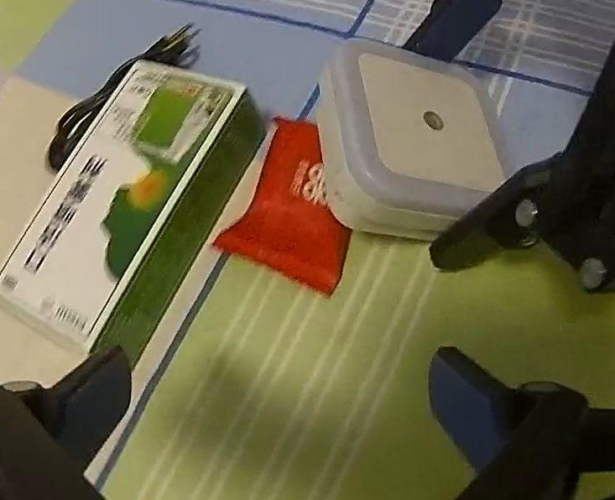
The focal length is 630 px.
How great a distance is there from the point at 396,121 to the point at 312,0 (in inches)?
5.09

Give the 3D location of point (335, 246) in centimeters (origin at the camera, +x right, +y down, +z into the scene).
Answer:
(1.0, -0.1, 21.7)

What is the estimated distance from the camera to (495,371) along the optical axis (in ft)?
0.64

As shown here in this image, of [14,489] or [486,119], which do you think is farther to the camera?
[486,119]

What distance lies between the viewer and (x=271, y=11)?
28.7cm

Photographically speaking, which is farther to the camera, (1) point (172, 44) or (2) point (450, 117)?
(1) point (172, 44)

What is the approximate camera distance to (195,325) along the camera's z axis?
221 mm

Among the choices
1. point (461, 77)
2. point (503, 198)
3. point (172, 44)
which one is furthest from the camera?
point (172, 44)

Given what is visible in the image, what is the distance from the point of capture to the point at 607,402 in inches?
7.09

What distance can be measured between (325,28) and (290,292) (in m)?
0.13

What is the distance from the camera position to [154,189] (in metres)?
0.21

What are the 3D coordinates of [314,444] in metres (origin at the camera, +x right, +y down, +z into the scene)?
(0.002, 0.063, 0.195)

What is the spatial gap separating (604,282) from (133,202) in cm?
15.4

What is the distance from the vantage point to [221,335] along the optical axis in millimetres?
219

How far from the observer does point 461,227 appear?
181 mm

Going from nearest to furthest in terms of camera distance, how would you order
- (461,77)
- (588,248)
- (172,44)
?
1. (588,248)
2. (461,77)
3. (172,44)

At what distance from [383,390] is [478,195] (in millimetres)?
69

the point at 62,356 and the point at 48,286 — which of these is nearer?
the point at 48,286

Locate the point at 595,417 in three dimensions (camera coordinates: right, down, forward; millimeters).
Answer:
(46, 27, 90)

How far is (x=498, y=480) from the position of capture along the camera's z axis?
2.89 inches

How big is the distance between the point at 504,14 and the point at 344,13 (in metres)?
0.07

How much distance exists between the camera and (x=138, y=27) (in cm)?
30.2

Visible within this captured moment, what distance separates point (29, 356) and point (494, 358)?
0.17m
